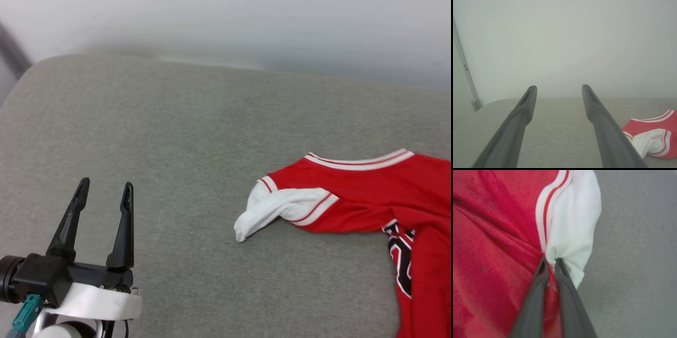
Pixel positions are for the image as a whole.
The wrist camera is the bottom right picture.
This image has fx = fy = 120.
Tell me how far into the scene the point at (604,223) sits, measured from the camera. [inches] That's 6.5 inches.
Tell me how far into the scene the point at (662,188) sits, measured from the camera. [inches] That's 8.7 inches.
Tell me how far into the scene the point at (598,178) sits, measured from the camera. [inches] That's 6.4 inches.
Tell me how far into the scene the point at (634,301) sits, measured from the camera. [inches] That's 7.4 inches.
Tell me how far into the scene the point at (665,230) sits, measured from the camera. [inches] That's 8.5 inches.
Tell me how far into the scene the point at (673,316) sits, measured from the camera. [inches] That's 9.0 inches.
